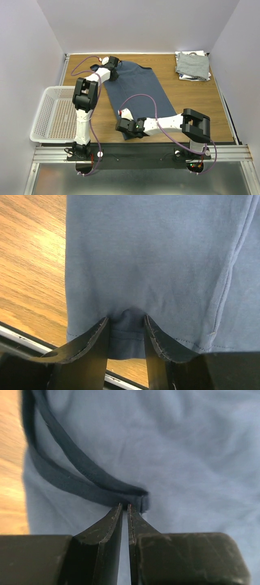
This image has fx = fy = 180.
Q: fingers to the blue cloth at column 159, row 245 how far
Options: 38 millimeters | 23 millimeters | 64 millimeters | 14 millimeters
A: 64 millimeters
